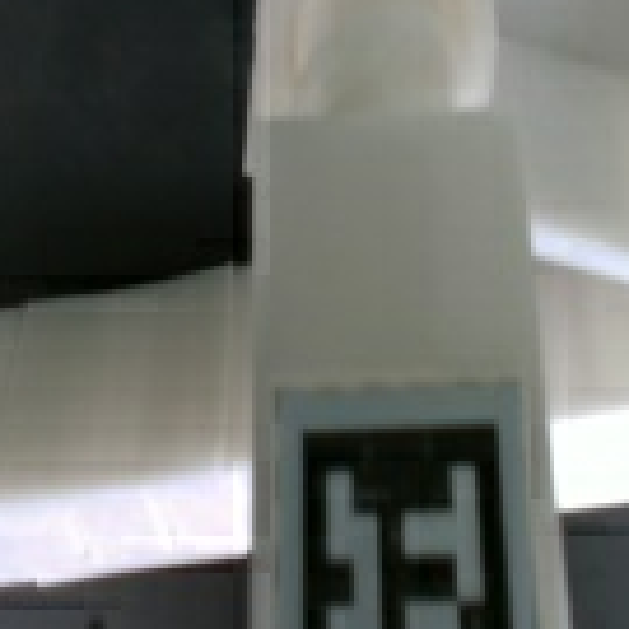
In this photo, does the spot at 309,305 lie less than 5 cm from the point the shot was taken from? Write 1 for yes and 0 for no.
0
Distance of the spot at 477,277 from the lens?
7.6 cm
What's the straight distance from the spot at 309,305 over to the spot at 542,622?
2.9 cm
Distance, the spot at 379,370 to the spot at 477,277?
1.2 cm
how far away is the spot at 510,361 from the camera in this shot
7.4 cm
Quick one: depth of the spot at 542,622?
6.9 cm
what depth is the spot at 72,589 at
24.0 cm
